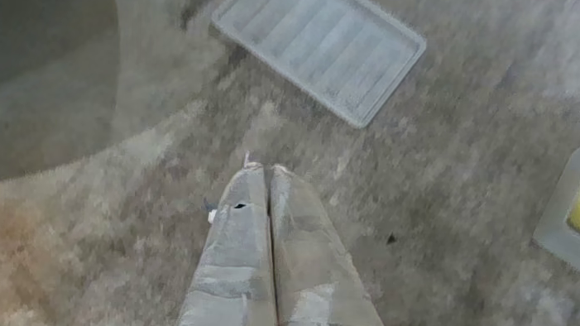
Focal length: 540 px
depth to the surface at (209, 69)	74.9 cm.
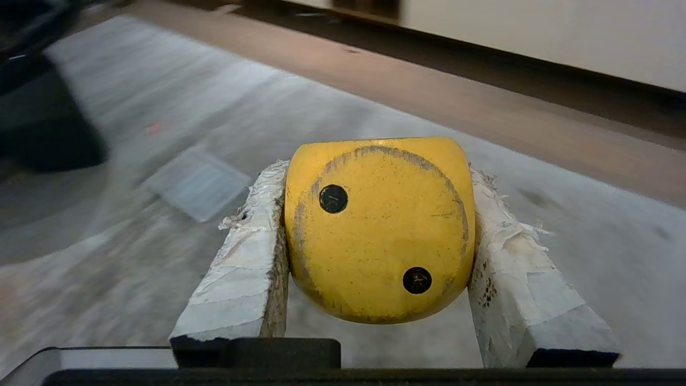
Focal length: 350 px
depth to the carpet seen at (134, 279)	81.1 cm.
